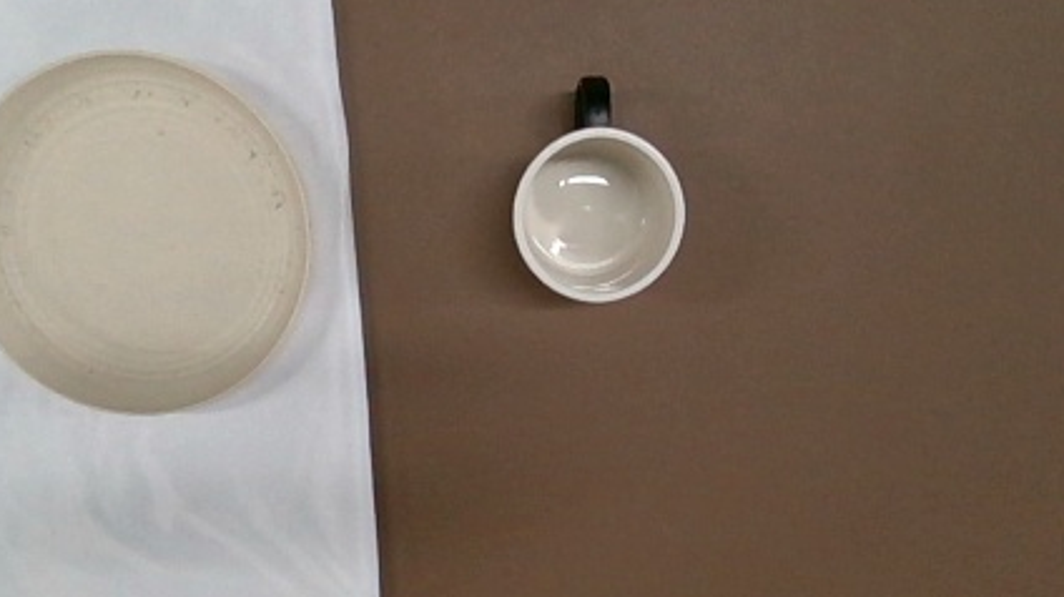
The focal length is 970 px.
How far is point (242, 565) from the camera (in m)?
0.666
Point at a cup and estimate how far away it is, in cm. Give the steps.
Location: (601, 209)
Endpoints: (553, 289), (644, 139)
Apparent size = √((644 − 553)² + (289 − 139)²) = 175 px
Real size ≈ 11.0 cm
Depth = focal length × real size ÷ apparent size = 970 × 11.0 ÷ 175 = 61.0 cm
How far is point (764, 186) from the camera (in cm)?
61.2
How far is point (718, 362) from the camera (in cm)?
63.4
